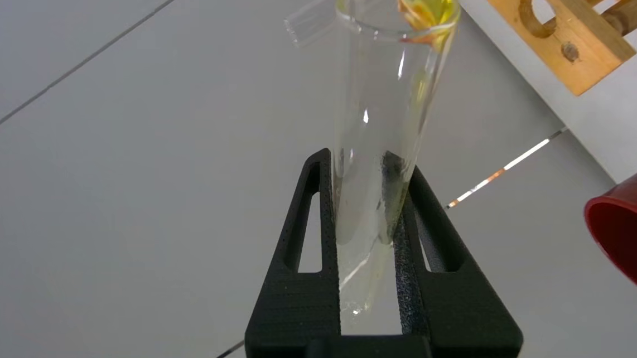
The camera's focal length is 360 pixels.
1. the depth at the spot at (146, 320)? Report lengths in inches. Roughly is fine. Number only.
16
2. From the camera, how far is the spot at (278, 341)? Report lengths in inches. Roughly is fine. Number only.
3
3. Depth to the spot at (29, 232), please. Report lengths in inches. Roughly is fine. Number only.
18
